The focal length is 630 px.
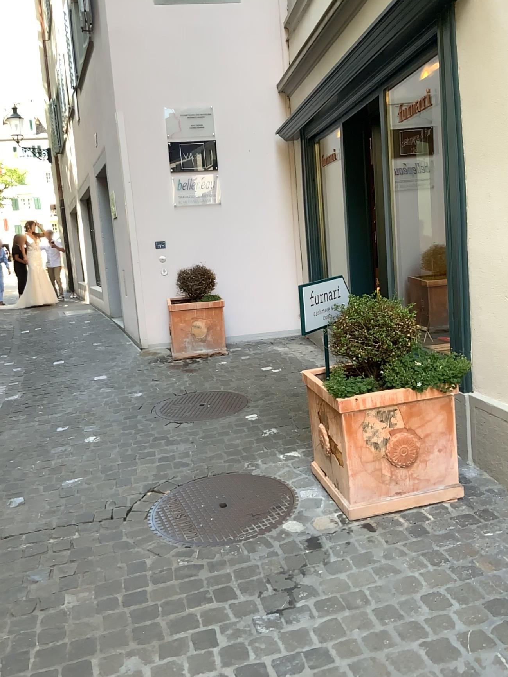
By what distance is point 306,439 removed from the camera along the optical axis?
3.77m

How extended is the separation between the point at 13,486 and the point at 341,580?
199cm

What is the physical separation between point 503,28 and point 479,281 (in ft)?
3.58

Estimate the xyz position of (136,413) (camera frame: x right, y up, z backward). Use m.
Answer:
(-0.85, -0.54, -4.53)

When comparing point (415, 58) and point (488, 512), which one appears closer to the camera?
point (488, 512)

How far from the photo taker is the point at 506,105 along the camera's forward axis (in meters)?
2.58

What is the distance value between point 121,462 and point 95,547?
92 centimetres

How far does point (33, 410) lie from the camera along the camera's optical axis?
4.83 m

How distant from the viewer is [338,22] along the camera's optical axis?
4587 mm

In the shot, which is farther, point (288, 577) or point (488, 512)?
point (488, 512)

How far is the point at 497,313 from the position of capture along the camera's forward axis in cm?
293

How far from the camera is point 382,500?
9.16ft

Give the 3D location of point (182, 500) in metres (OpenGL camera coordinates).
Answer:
(-0.35, -0.81, -3.13)

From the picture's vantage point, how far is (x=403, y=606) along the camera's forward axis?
2176mm

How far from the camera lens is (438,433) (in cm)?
281

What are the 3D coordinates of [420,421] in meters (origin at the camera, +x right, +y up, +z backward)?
(0.74, -0.37, -2.78)

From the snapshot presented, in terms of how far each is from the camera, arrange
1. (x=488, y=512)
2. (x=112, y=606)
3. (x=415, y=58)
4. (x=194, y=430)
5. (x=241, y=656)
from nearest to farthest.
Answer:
(x=241, y=656) → (x=112, y=606) → (x=488, y=512) → (x=415, y=58) → (x=194, y=430)

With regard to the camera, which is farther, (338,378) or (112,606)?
(338,378)

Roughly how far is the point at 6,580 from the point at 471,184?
2674mm

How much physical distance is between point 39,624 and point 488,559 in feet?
5.51

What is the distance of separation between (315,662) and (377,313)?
1.46 m

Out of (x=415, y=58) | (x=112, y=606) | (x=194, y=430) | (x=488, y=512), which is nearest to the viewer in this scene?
(x=112, y=606)

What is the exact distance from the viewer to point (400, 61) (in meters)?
3.48
